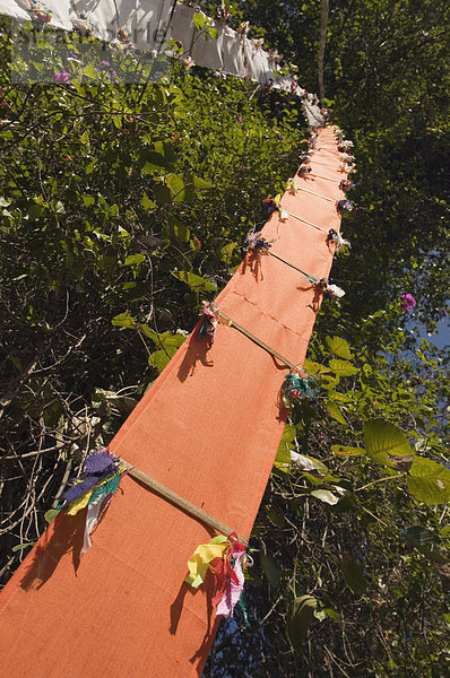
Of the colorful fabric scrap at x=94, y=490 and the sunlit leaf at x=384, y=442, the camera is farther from the sunlit leaf.
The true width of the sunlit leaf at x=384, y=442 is 9 cm.
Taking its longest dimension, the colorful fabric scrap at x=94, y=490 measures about 20 cm.
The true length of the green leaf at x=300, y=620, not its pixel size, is 14 cm.
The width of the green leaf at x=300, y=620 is 6 cm.
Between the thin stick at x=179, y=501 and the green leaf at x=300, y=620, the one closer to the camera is the thin stick.
